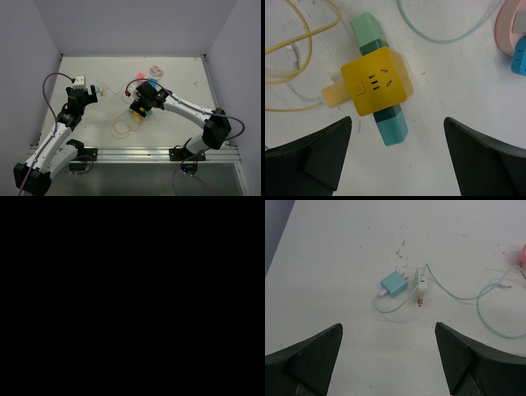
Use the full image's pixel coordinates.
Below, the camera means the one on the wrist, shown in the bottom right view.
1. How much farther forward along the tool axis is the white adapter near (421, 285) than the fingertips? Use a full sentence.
For the fingertips to be even with the white adapter near (421, 285), the arm must advance 13.3 cm.
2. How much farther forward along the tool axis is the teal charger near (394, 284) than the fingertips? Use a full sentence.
For the fingertips to be even with the teal charger near (394, 284), the arm must advance 16.1 cm.
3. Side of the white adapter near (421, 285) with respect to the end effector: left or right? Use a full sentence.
Relative to my fingers, the white adapter near (421, 285) is on my right.
